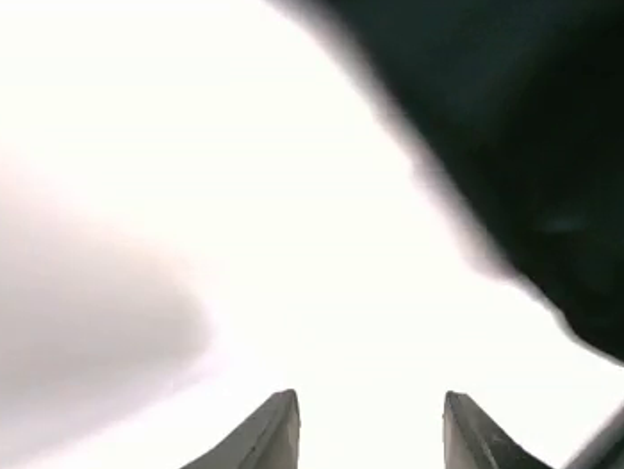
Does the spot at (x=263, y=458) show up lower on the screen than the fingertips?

Yes.

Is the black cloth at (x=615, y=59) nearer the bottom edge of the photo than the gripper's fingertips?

No.

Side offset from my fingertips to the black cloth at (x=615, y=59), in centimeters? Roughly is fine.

Estimate: 6 cm to the right.

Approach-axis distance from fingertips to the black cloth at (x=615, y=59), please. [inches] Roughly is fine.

3 in or so.

